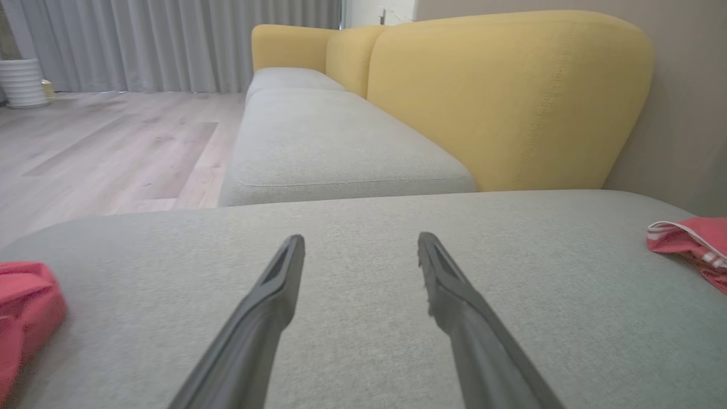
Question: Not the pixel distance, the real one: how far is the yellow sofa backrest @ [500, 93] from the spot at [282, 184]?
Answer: 20.5 inches

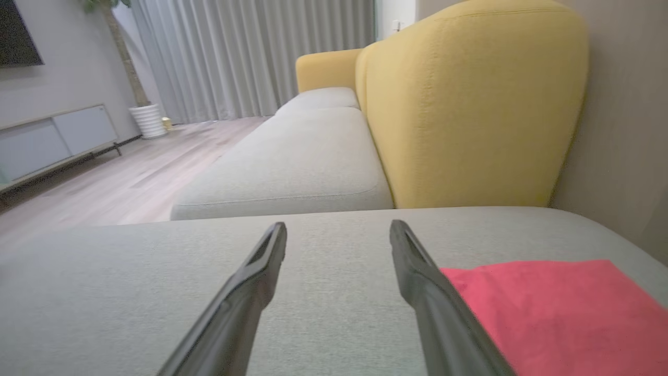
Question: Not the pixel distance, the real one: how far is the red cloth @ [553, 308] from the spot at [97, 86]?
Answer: 153.0 inches

